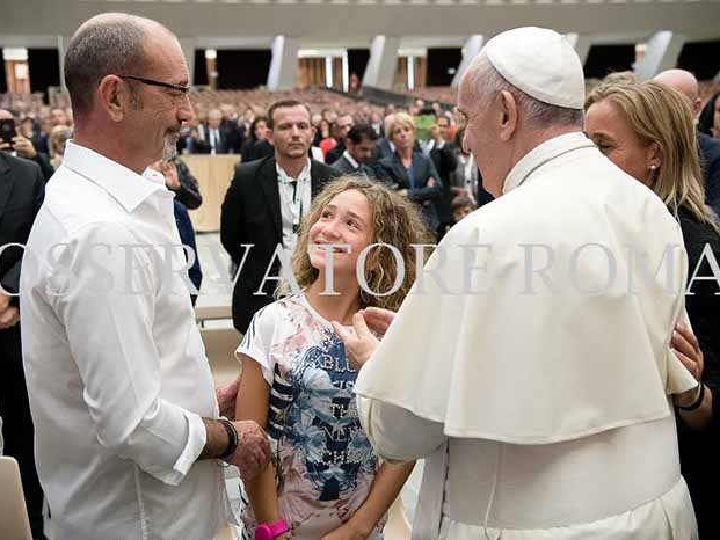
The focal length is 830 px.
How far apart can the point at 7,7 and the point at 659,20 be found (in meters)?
22.6

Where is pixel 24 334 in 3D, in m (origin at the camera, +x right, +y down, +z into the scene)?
(-0.72, 0.14, 1.78)

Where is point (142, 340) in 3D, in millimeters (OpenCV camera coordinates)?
(-427, 138, 1630)

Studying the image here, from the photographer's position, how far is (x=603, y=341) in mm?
1551

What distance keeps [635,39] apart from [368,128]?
29.7 m

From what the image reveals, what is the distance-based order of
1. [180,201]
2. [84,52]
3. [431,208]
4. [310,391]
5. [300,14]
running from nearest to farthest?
[84,52] → [310,391] → [180,201] → [431,208] → [300,14]

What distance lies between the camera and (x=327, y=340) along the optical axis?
2.25 meters

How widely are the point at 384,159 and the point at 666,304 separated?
5.52m

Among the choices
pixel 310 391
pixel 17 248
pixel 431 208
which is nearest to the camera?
pixel 310 391

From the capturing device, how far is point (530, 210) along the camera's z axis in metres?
1.54

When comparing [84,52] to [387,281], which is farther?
[387,281]

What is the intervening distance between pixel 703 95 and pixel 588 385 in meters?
27.9

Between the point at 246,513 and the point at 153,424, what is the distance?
0.77 meters

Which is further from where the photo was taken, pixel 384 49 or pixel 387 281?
pixel 384 49

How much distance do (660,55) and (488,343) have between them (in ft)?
111

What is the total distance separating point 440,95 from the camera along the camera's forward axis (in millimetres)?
29413

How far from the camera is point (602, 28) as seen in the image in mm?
30297

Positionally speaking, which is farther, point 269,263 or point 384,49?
point 384,49

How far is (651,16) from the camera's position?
100 feet

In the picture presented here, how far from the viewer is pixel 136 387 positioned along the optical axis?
1.61 meters

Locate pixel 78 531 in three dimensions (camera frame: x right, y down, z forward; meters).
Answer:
(-0.61, 0.57, 1.80)

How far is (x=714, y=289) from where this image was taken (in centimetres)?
220

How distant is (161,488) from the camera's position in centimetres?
180
